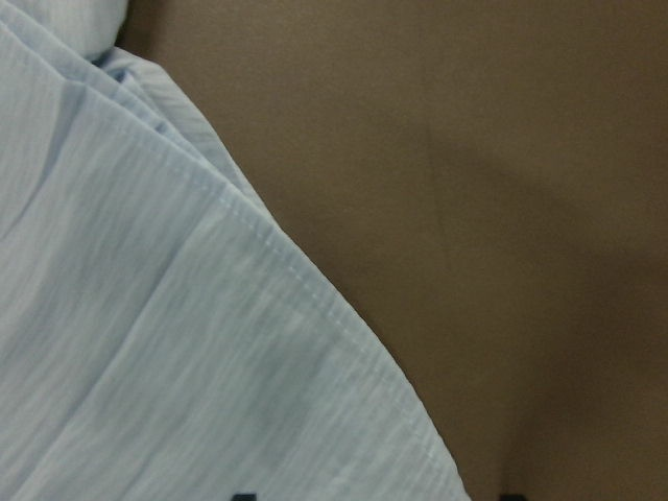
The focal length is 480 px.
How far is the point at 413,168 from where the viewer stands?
5.93 inches

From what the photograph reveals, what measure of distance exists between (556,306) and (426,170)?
0.184 ft

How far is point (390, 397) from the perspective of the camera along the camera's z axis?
0.148 metres

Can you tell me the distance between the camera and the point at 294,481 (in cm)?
14.9

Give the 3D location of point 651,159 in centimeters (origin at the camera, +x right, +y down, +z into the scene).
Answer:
(9.1, -2.6, 13.8)

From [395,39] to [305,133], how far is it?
0.041 metres

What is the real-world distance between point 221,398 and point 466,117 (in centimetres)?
11.7

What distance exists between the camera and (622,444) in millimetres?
138

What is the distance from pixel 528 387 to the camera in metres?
0.144

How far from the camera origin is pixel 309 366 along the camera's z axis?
0.496 feet

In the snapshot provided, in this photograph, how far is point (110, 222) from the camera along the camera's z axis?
0.162 meters

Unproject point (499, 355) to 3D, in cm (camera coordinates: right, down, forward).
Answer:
(4.9, 3.2, 14.5)

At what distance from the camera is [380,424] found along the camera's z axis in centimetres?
14.7

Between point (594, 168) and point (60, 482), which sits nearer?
point (594, 168)

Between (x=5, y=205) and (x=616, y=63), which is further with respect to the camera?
(x=5, y=205)

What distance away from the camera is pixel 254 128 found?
0.527ft

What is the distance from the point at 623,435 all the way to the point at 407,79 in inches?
4.86

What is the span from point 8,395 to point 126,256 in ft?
0.222

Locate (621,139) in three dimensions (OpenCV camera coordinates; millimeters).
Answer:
(83, -32, 140)

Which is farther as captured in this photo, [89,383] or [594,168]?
[89,383]

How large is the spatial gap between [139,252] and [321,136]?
72 millimetres
